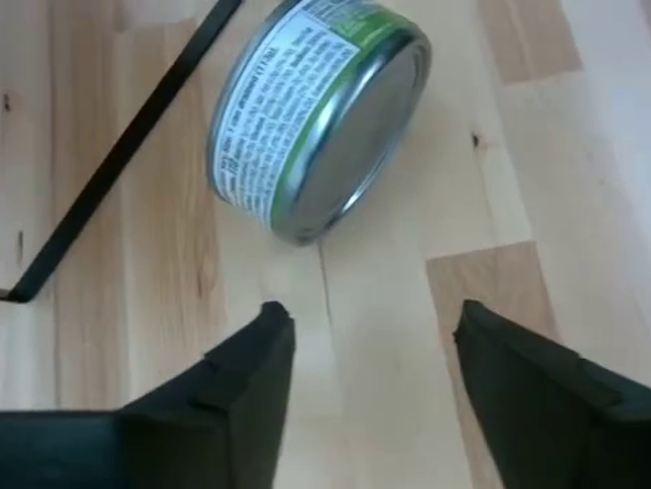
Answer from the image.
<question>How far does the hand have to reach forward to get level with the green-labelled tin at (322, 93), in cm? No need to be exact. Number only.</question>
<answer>3</answer>
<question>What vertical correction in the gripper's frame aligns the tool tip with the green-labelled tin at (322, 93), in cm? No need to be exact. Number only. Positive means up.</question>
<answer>5</answer>
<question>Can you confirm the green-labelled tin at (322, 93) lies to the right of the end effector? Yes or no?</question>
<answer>no</answer>
